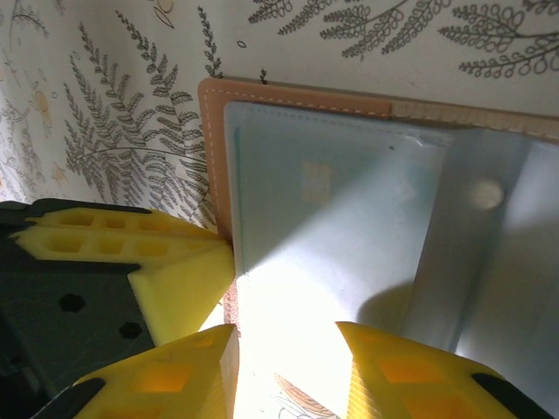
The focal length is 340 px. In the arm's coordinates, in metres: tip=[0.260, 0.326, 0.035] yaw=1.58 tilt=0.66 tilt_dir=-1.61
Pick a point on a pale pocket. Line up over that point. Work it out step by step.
Pale pocket: pixel (350, 218)
Going straight down, the gripper lands at: (312, 312)
Error right in the picture ≈ 0.011 m
Error up in the picture ≈ 0.036 m
Picture right, in the arm's axes = (cos(yaw), sin(yaw)) = (cos(1.58), sin(1.58)) = (-0.009, 1.000)
Picture up, in the arm's axes = (-sin(yaw), cos(yaw)) = (-1.000, -0.009)
Move = error right × picture right + error up × picture up = 0.011 × (-0.009, 1.000) + 0.036 × (-1.000, -0.009) = (-0.036, 0.011) m
New position = tip + move = (0.260, 0.326) + (-0.036, 0.011) = (0.224, 0.337) m
Length of the move = √((-0.036)² + 0.011²) = 0.038 m
Lined up to begin with (within 0.02 m)? 0.038 ≥ 0.02, so no
